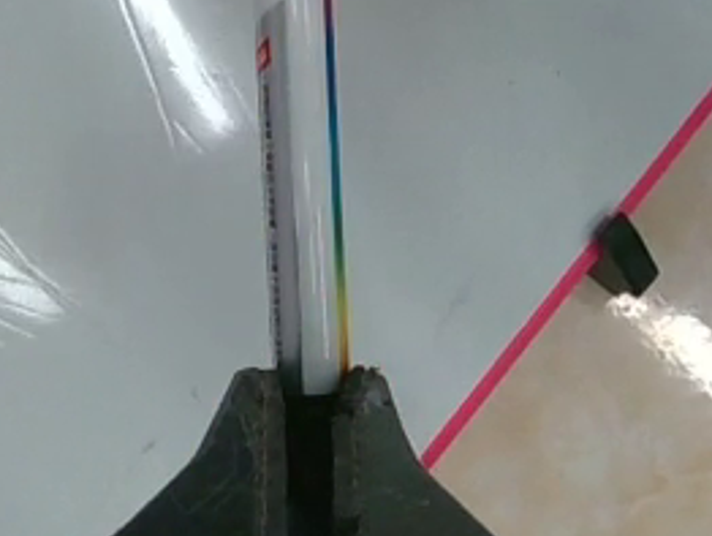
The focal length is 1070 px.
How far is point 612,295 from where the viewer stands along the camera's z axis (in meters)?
0.388

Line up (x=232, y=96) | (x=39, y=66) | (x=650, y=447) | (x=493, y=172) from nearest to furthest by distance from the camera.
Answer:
(x=39, y=66), (x=232, y=96), (x=493, y=172), (x=650, y=447)

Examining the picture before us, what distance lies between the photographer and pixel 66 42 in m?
0.258

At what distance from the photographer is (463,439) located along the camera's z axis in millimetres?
378

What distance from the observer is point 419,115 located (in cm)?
31.3

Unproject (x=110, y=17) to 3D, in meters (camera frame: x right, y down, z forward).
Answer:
(-0.061, -0.062, 0.262)

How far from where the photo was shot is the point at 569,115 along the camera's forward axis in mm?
341

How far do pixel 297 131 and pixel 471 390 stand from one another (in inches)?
8.90

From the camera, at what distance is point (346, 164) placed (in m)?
0.306

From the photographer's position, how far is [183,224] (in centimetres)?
28.5

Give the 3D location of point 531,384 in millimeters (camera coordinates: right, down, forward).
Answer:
(62, 42, 382)

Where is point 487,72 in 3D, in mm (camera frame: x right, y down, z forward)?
(39, -59, 321)

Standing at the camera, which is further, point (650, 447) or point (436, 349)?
point (650, 447)

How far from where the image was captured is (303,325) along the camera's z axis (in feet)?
0.455

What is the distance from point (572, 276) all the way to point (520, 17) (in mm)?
89

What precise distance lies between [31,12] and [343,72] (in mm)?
88

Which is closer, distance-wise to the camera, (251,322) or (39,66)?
(39,66)

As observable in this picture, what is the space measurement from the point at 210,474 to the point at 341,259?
45 millimetres

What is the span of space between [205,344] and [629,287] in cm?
15.1

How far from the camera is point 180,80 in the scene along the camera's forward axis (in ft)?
0.901

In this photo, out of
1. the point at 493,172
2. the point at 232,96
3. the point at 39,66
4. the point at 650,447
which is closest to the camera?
the point at 39,66

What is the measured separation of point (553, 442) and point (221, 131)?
17.3 cm

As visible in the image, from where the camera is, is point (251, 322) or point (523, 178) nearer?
point (251, 322)
